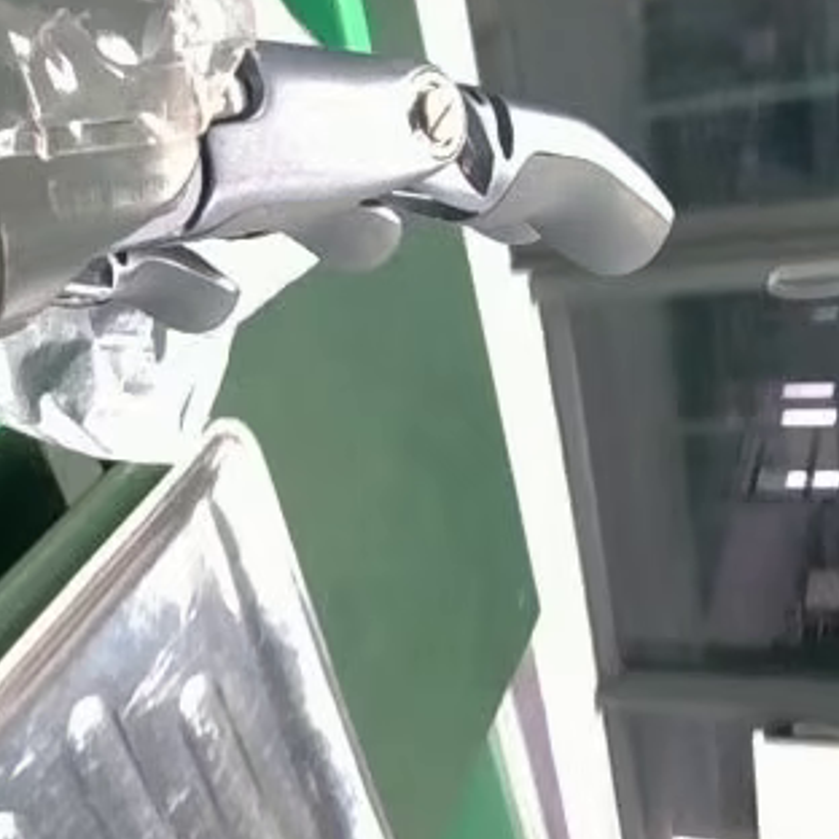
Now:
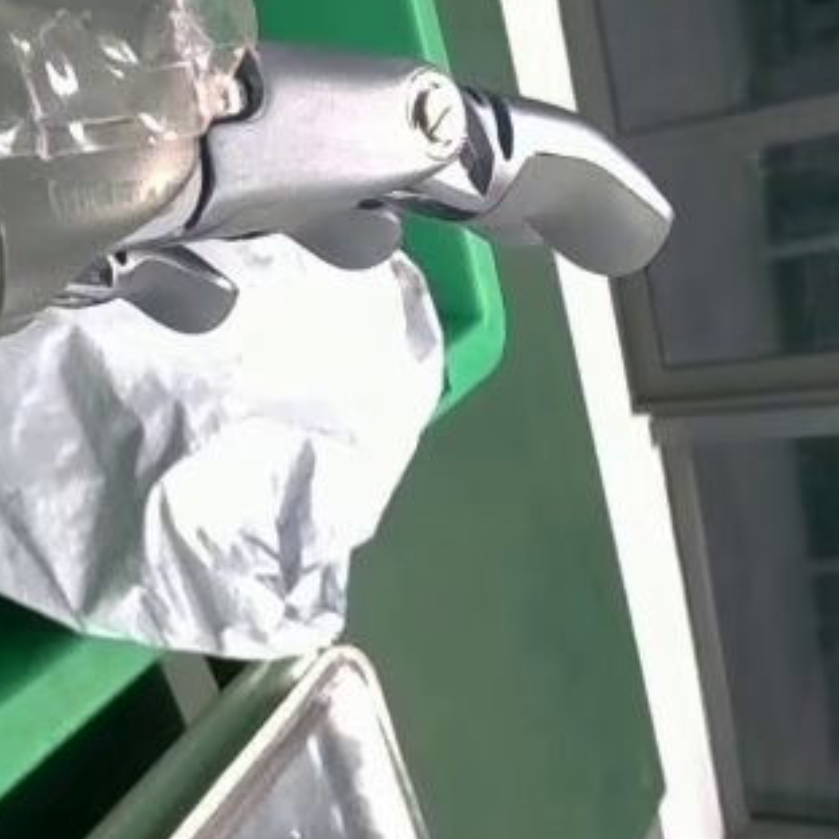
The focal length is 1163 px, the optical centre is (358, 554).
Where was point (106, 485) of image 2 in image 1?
out of view
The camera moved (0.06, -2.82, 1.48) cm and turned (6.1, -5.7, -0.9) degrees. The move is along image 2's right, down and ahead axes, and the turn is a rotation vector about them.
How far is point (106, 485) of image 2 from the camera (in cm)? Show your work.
In image 1: out of view, so can't triangulate
Depth ≈ 20.0 cm
